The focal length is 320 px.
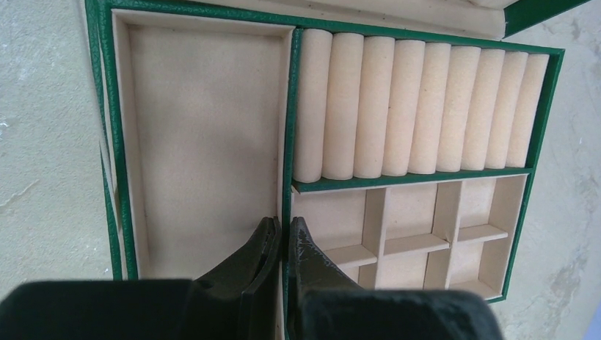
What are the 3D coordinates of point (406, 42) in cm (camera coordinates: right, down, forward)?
(4.7, -5.6, 13.9)

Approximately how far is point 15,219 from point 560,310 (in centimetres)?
62.5

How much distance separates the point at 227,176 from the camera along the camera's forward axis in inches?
5.61

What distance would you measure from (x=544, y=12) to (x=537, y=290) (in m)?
0.390

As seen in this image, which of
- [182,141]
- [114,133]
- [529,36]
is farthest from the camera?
[529,36]

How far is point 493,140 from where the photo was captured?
0.547 feet

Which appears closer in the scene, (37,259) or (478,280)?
(37,259)

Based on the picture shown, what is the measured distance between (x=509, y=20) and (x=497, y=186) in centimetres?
9.7

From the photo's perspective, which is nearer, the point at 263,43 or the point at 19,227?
the point at 263,43

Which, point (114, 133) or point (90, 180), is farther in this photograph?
point (90, 180)

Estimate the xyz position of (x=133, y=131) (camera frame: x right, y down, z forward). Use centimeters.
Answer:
(-6.4, -1.5, 12.1)

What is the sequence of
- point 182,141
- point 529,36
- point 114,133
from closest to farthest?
1. point 114,133
2. point 182,141
3. point 529,36

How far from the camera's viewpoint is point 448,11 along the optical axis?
0.540 ft

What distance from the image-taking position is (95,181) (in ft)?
0.548

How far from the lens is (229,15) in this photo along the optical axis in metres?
0.114

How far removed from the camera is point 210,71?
0.130 m

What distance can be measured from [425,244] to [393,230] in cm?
1.9

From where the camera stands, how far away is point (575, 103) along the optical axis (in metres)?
0.367

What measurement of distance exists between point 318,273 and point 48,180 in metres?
0.154

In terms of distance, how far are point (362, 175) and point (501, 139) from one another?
0.083 meters

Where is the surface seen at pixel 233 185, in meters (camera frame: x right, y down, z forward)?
(-0.030, 0.007, 0.144)

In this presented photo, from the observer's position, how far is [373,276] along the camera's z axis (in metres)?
0.166

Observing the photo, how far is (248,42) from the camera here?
13.2cm
